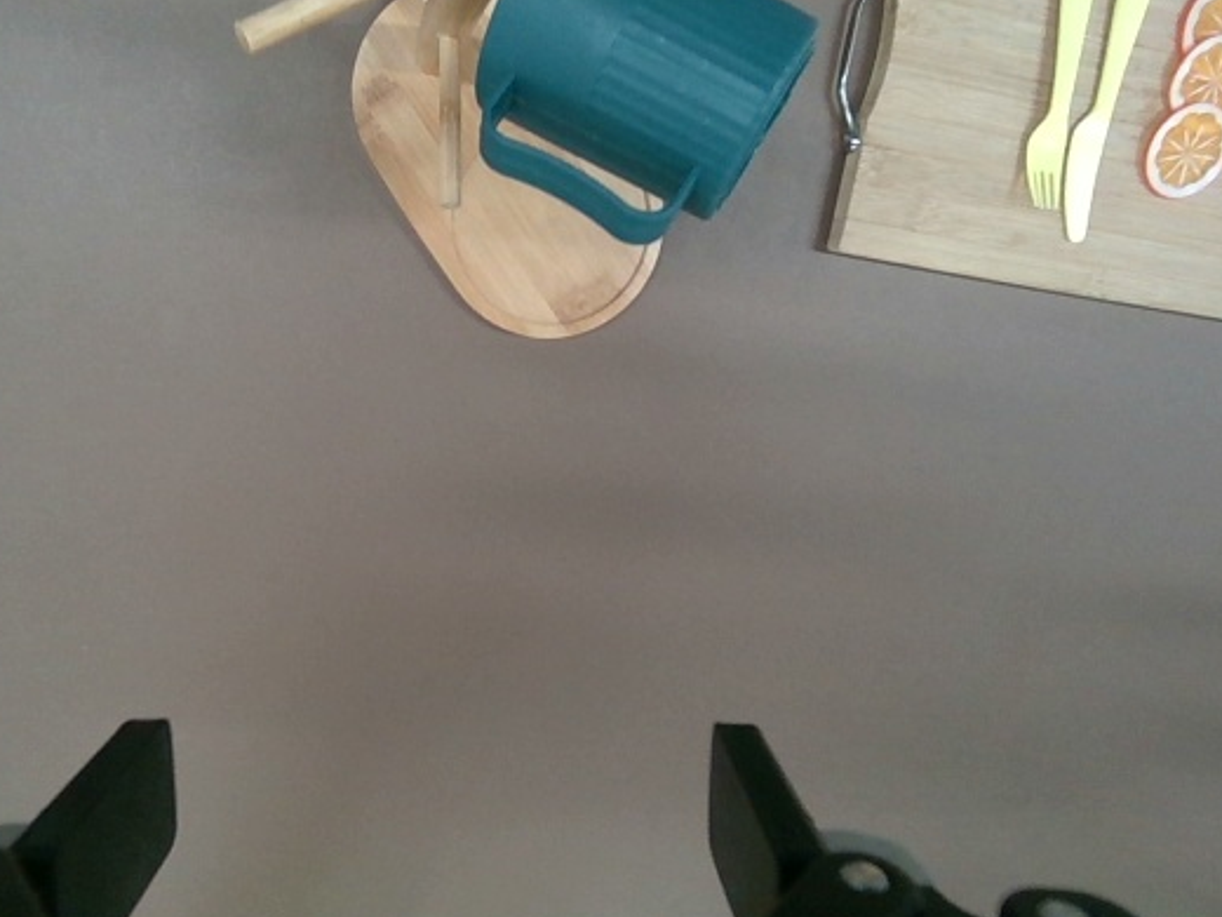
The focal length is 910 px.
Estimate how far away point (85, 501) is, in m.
0.548
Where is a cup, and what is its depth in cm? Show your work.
Pixel: (628, 52)
Edge pixels: (496, 5), (755, 149)
Size in the image = sqrt((755 - 496)^2 + (149 - 5)^2) = 296 px
Physical size ≈ 9.9 cm
Distance from the camera = focal length * physical size / size in the image = 910 * 9.9 / 296 = 30.4 cm
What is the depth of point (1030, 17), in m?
0.552
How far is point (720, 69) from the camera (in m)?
0.298
